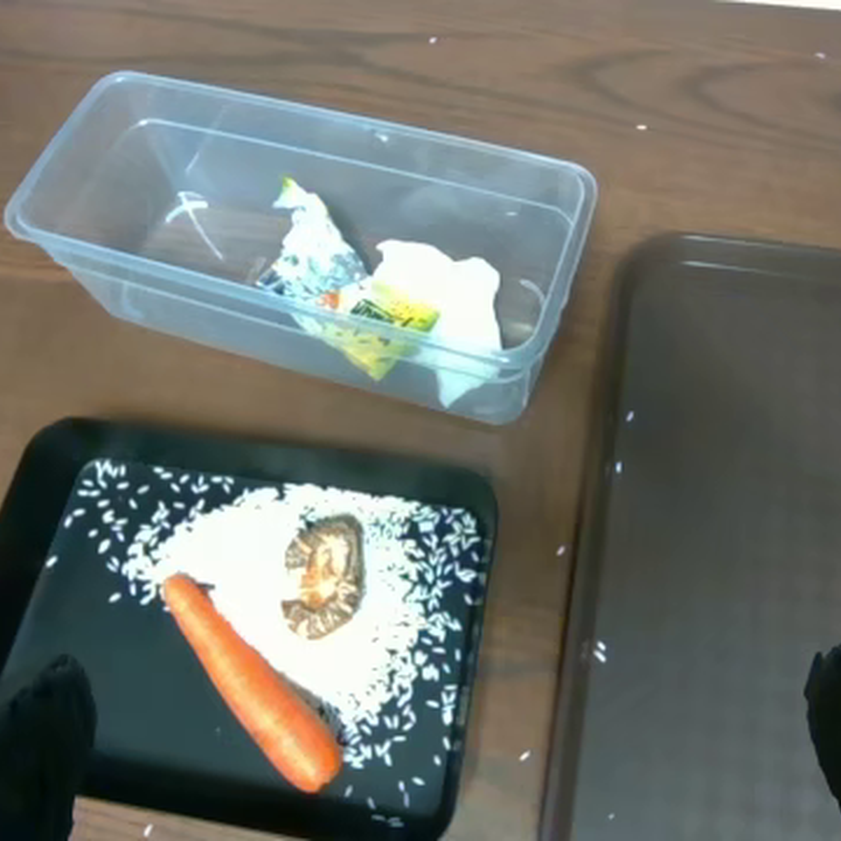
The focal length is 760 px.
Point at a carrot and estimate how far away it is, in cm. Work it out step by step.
Location: (276, 716)
Edge pixels: (169, 577), (327, 780)
Size in pixels = √((327 - 169)² + (780 - 577)²) = 257 px
True size ≈ 13.6 cm
Distance from the camera = focal length × true size / size in pixels = 760 × 13.6 / 257 = 40.2 cm
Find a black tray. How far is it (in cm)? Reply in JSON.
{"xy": [178, 762], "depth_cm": 38.3}
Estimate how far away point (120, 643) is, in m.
0.411
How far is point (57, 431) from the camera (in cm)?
43.8
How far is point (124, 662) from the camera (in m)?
0.406
